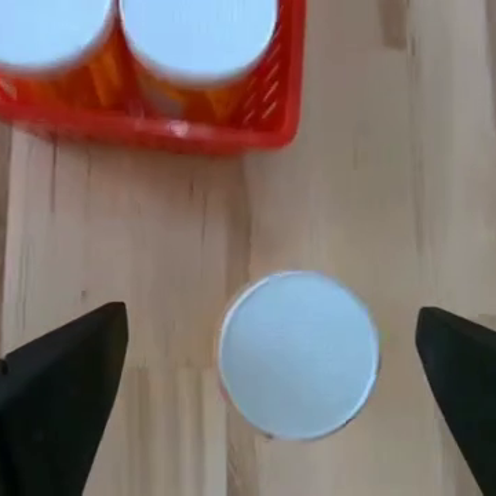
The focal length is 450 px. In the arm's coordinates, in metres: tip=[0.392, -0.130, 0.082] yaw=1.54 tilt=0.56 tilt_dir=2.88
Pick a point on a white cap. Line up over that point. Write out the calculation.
White cap: at (298, 354)
Spot straight below the gripper: (269, 331)
Error right in the image ≈ 0.007 m
Error up in the image ≈ -0.007 m
Image right, in the arm's axes = (cos(yaw), sin(yaw)) = (cos(1.54), sin(1.54)) = (0.031, 1.000)
Image up, in the arm's axes = (-sin(yaw), cos(yaw)) = (-1.000, 0.031)
Move = error right × image right + error up × image up = 0.007 × (0.031, 1.000) + (-0.007) × (-1.000, 0.031) = (0.007, 0.007) m
Goal = tip + move = (0.392, -0.130) + (0.007, 0.007) = (0.399, -0.123) m
Distance to move = √(0.007² + 0.007²) = 0.010 m
Lined up to begin with (within 0.02 m)? 0.010 < 0.02, so yes
